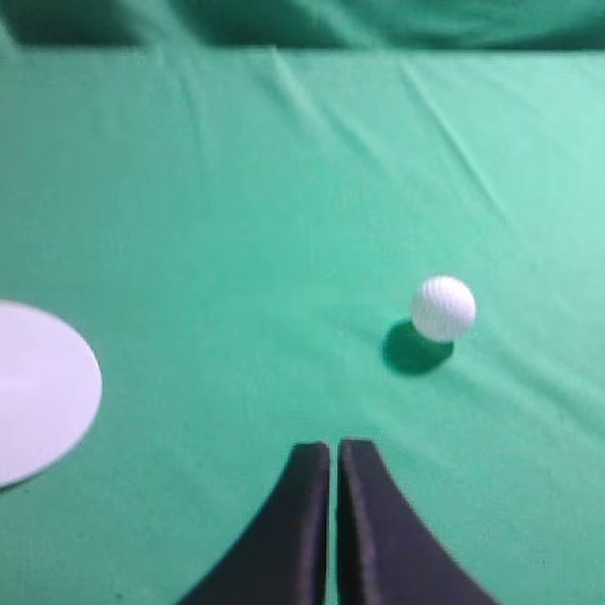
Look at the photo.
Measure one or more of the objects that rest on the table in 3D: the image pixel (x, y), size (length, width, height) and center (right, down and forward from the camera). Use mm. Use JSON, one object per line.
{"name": "white ball", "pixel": [443, 308], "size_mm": [37, 28, 39], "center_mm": [83, 10, 417]}

